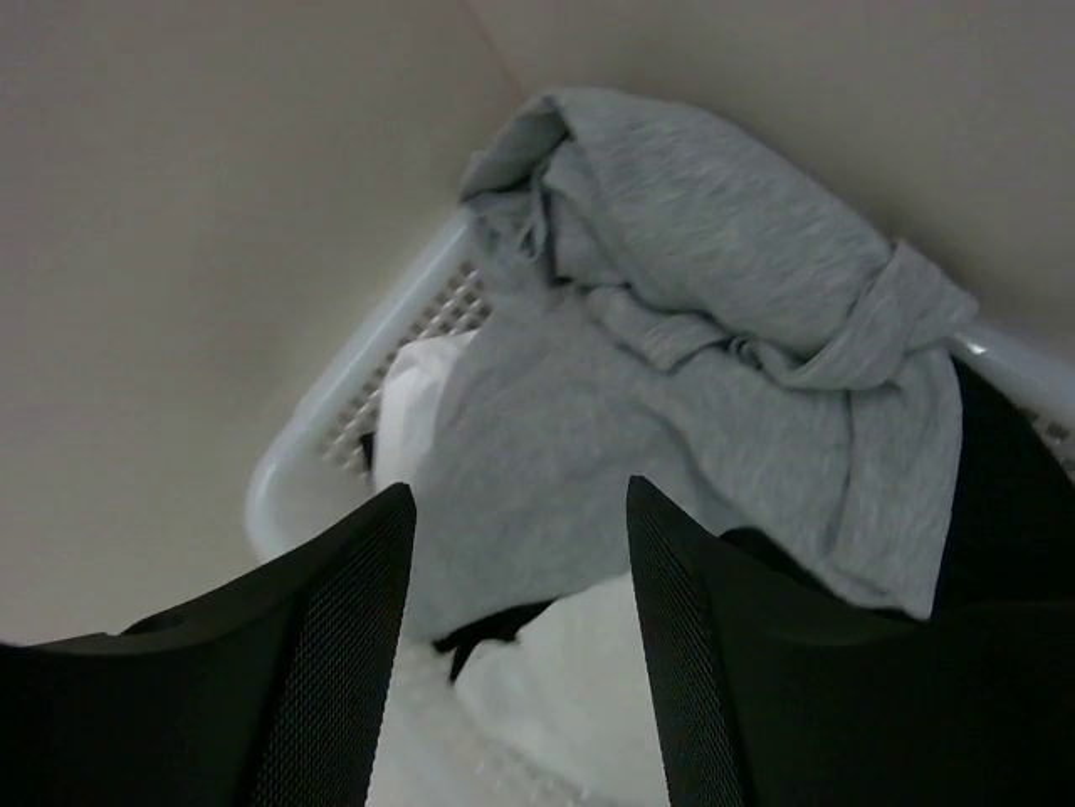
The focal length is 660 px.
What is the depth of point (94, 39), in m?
0.201
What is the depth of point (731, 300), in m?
0.208
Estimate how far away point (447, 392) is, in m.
0.329
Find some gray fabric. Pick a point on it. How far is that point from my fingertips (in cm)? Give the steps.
Where the fingertips would meet: at (518, 495), depth: about 14.9 cm
Gray fabric: at (702, 328), depth: about 22.8 cm
Ahead = object depth - fingertip depth = 22.8 - 14.9 = 7.9 cm
Right of the fingertips: about 6.1 cm
Down from the fingertips: about -4.7 cm
Distance = sqrt(ahead^2 + right^2 + down^2) = sqrt(7.9^2 + 6.1^2 + (-4.7)^2) = 11.0 cm
